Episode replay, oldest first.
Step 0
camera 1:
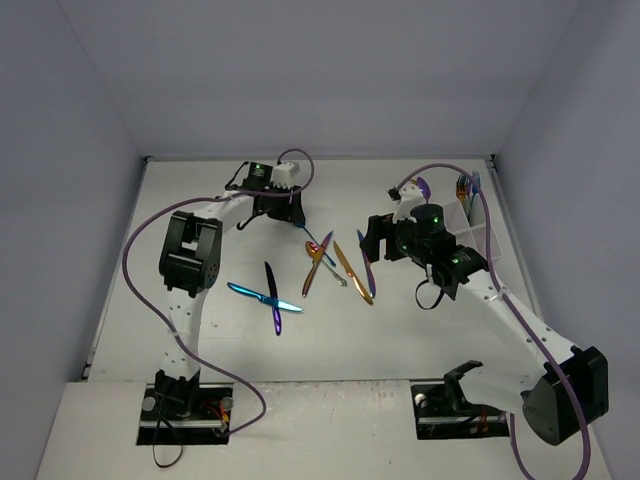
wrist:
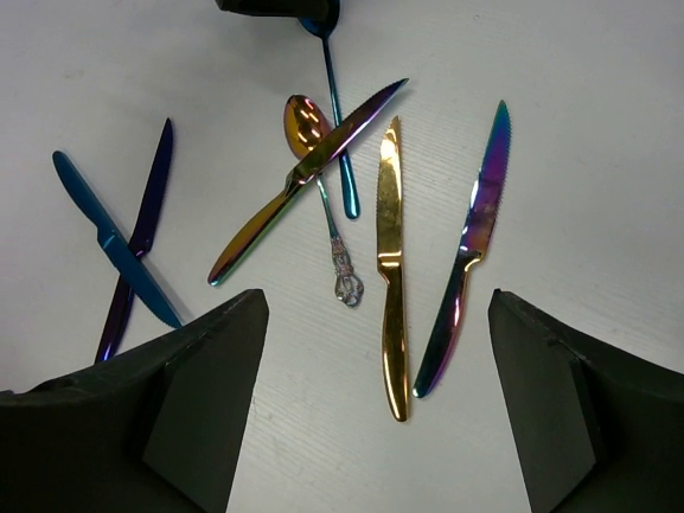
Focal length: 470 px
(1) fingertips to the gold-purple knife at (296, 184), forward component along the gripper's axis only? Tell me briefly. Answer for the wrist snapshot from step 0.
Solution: Looks like 7.1 inches.
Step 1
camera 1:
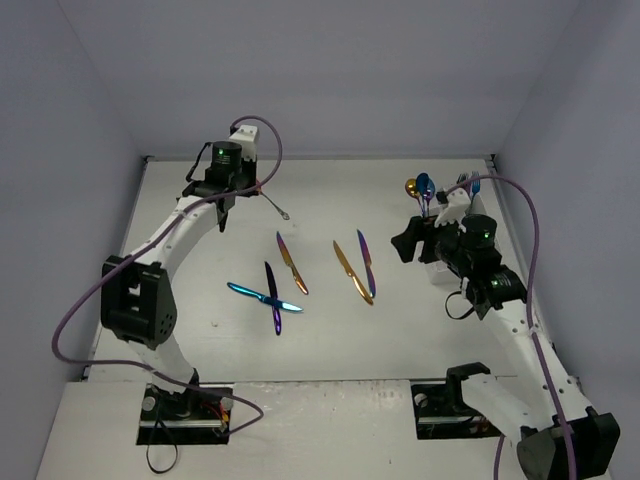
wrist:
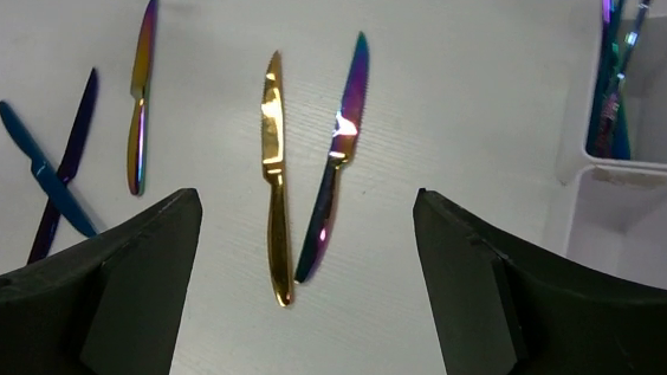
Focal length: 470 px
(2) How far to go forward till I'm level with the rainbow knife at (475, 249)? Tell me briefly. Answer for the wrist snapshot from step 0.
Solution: 4.8 inches more.
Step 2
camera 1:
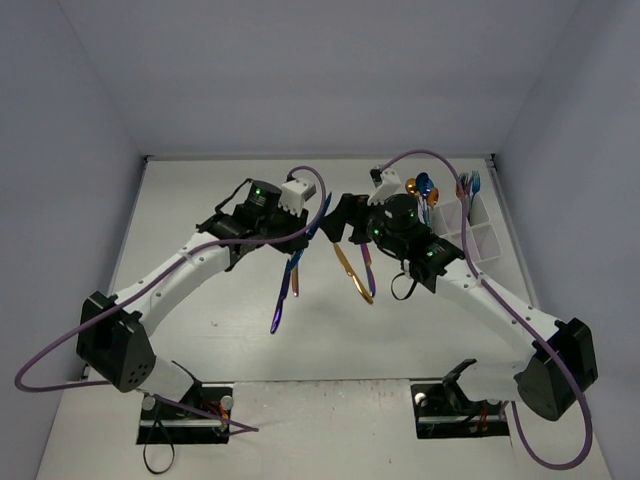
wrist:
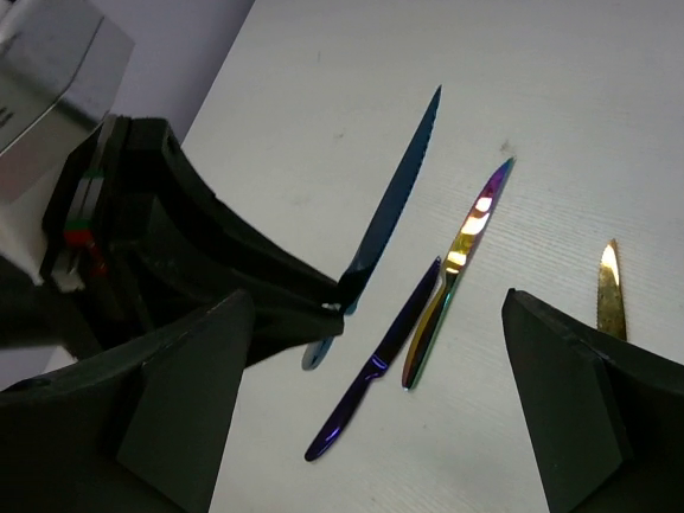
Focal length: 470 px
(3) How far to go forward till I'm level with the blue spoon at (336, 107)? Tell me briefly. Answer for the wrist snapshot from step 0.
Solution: Roughly 9.1 inches.
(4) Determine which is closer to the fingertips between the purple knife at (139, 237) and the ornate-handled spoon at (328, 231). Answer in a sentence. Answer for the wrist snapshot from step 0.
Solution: The ornate-handled spoon is closer.
